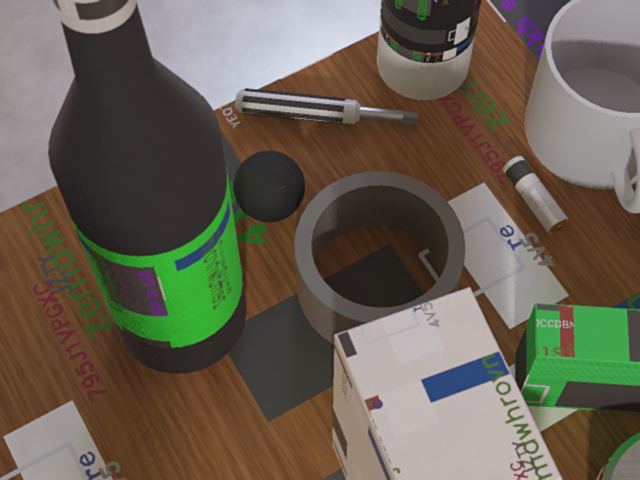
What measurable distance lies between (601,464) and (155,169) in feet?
1.015

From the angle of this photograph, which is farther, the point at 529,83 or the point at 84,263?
the point at 529,83

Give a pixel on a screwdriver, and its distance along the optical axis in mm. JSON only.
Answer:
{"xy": [315, 108], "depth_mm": 723}

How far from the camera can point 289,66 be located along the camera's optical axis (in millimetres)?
1726

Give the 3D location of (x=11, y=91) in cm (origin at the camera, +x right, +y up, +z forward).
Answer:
(-45.3, 21.8, 170.7)

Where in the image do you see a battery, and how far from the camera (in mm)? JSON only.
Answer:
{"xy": [535, 194], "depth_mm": 695}

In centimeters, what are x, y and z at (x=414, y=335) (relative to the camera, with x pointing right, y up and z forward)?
(4.0, -4.1, 49.7)

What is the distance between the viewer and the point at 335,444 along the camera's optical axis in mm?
625

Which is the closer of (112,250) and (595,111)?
(112,250)

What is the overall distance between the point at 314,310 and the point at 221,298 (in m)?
0.067

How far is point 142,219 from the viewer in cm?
49.5

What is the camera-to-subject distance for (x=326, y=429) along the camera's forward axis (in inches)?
25.34

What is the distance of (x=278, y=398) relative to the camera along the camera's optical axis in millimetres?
652

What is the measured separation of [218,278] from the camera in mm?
581

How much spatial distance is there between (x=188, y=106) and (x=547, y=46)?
26.2cm

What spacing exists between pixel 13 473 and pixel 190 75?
1148 millimetres

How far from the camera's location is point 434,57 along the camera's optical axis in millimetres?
702

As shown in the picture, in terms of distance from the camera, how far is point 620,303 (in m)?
0.678

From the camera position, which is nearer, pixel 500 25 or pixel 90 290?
pixel 90 290
